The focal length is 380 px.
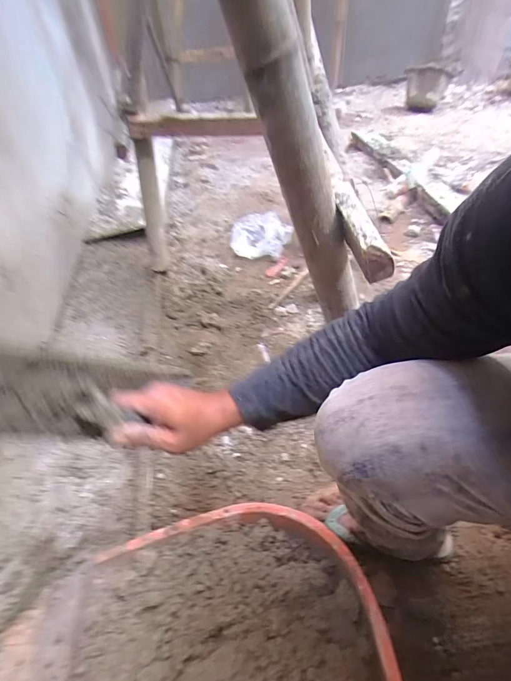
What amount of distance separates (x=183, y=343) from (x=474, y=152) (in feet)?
6.807

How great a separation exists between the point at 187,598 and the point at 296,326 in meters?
0.706

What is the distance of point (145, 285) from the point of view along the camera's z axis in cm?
124.3

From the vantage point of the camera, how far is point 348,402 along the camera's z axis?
34.2cm

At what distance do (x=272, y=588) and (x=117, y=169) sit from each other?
1.883 metres

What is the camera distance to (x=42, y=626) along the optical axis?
23.61 inches

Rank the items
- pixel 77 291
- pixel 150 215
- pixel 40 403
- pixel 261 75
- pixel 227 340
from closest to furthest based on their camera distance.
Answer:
pixel 40 403 < pixel 261 75 < pixel 227 340 < pixel 77 291 < pixel 150 215

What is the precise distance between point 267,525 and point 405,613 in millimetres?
251

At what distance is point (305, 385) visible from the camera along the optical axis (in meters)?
0.448

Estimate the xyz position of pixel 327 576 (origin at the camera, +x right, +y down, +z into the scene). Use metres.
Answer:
(0.109, 0.356, 0.571)

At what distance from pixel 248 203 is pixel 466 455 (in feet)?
5.339

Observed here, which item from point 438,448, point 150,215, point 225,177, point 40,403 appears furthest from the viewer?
point 225,177

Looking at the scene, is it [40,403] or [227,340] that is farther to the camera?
[227,340]

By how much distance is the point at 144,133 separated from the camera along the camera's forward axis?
104.9 cm

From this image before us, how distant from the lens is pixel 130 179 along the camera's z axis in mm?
1782

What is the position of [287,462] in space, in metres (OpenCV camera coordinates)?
(0.068, 0.261, 0.812)

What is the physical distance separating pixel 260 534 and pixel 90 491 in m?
0.363

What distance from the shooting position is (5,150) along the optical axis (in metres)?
1.127

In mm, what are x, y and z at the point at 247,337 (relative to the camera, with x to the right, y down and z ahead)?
(-22, -10, 1070)

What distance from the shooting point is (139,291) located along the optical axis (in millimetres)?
1221

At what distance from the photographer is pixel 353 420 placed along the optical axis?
0.331m

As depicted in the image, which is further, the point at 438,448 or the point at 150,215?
the point at 150,215
